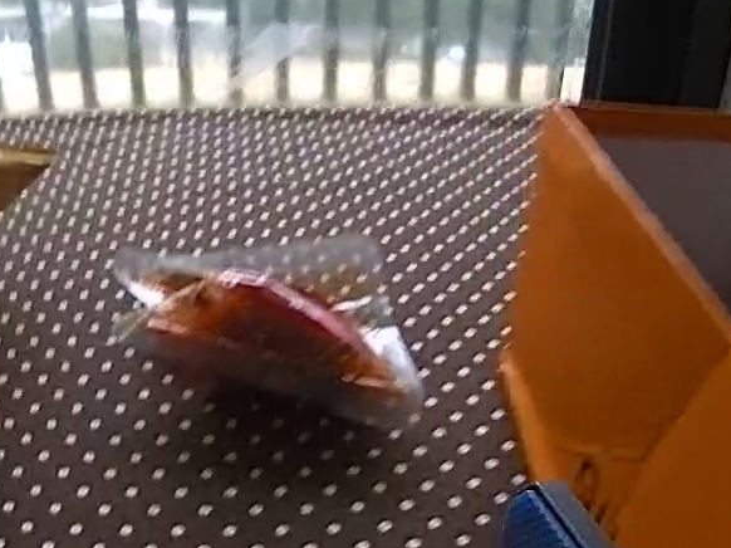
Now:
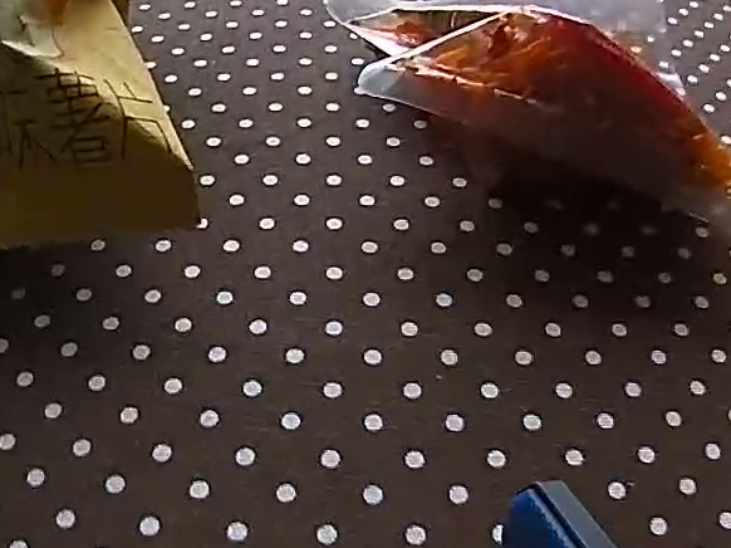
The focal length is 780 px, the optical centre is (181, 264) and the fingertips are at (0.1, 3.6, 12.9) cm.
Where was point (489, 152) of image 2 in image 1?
[200, 375]
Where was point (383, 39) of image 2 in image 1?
[148, 291]
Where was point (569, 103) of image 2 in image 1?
[249, 343]
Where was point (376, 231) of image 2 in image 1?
[122, 429]
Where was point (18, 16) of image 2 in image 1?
out of view
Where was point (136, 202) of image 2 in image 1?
out of view
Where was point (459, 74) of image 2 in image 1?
[175, 324]
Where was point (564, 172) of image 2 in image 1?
[252, 388]
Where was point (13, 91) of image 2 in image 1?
out of view
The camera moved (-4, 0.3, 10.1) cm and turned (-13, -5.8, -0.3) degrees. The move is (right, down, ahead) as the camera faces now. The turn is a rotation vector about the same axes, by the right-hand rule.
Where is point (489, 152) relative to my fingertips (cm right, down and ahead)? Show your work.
Same point in image 1: (200, 375)
Lens distortion: too large to triangulate
Depth by eye ≈ 17.7 cm
Right of the camera ≈ 7.5 cm
Down from the camera ≈ -2.7 cm
Offset = (right, down, depth) − fingertips = (7.5, -2.7, 17.7) − (0.1, 3.6, 12.9) = (7.4, -6.3, 4.8) cm
Between the fingers? no
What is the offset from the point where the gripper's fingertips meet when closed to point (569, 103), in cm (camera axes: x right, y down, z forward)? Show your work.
Same point in image 1: (249, 343)
Lens distortion: too large to triangulate
Depth by eye ≈ 15.9 cm
Right of the camera ≈ 8.8 cm
Down from the camera ≈ -3.7 cm
Offset = (right, down, depth) − fingertips = (8.8, -3.7, 15.9) − (0.1, 3.6, 12.9) = (8.7, -7.3, 3.0) cm
Between the fingers? no
